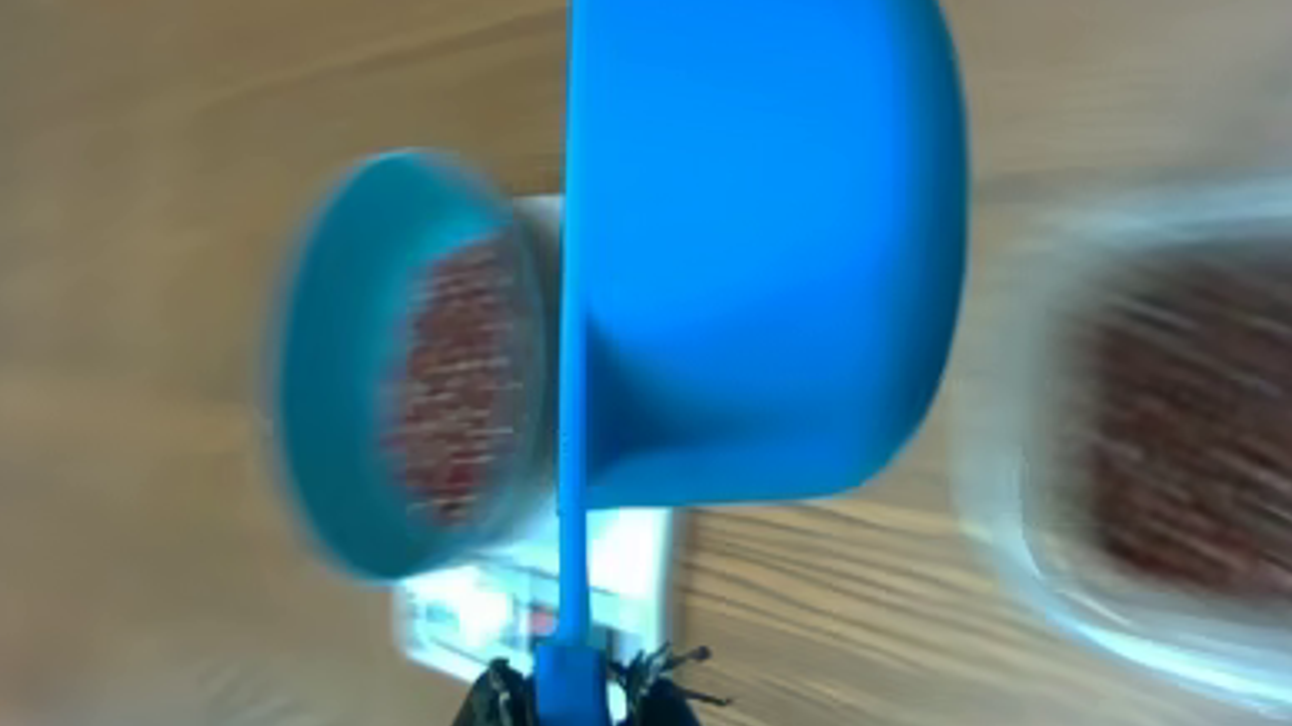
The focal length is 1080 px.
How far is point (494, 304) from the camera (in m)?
0.45
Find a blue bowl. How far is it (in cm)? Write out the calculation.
Position in the image: (407, 208)
Opposite edges: (407, 151), (407, 574)
Apparent span = 574 − 151 = 423 px
Actual span ≈ 16.7 cm
Depth = focal length × actual span ÷ apparent span = 1080 × 16.7 ÷ 423 = 42.6 cm
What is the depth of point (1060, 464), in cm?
34.3
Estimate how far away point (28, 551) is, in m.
0.90
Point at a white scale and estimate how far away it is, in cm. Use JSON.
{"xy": [474, 607], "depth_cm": 49.7}
